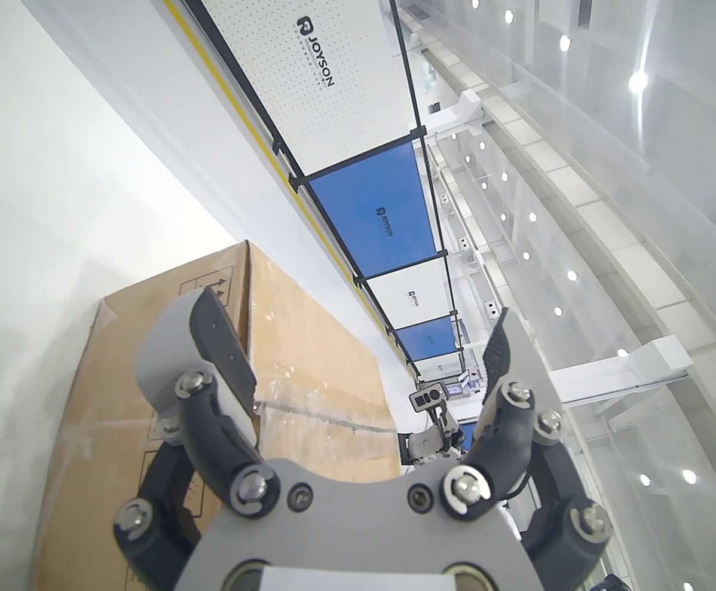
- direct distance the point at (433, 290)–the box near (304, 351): 3.83 meters
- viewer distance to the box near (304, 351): 0.24 meters
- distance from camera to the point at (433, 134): 8.59 meters
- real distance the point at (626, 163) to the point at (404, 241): 5.67 meters
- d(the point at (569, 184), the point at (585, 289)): 2.56 meters
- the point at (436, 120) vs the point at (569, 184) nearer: The point at (569, 184)
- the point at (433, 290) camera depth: 3.91 meters
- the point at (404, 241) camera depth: 3.17 meters
